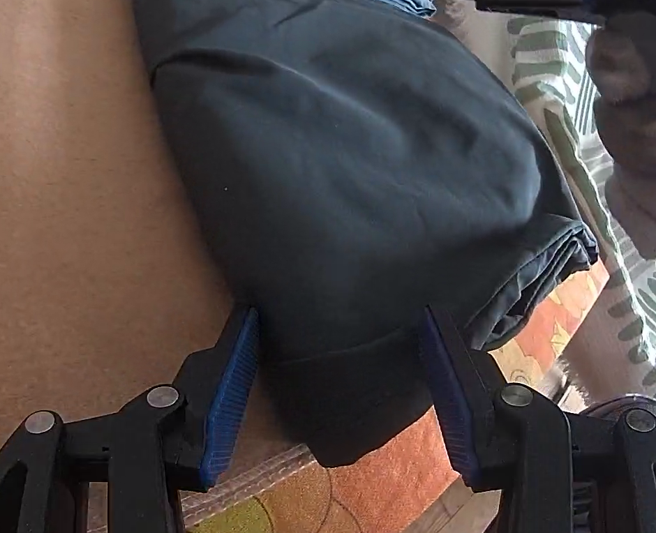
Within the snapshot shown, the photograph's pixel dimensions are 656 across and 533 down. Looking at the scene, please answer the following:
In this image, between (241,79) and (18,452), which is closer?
(18,452)

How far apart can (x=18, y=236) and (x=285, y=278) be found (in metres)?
0.080

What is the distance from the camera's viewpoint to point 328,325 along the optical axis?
124 mm

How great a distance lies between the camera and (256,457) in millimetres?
118

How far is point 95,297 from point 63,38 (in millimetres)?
112

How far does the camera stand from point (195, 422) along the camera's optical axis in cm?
7.6

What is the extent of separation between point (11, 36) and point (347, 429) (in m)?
0.187

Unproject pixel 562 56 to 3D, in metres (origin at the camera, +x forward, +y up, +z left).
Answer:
(0.489, 0.284, -0.330)

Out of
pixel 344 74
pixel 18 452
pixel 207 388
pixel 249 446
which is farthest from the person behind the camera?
pixel 344 74

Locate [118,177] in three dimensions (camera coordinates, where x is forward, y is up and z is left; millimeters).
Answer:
(131, 28, 70)

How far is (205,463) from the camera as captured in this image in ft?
0.223

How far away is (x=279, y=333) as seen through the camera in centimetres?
12.4

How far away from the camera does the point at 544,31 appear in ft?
1.624

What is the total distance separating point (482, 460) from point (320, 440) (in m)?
0.065

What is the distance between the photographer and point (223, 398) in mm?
85

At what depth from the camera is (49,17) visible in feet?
0.437
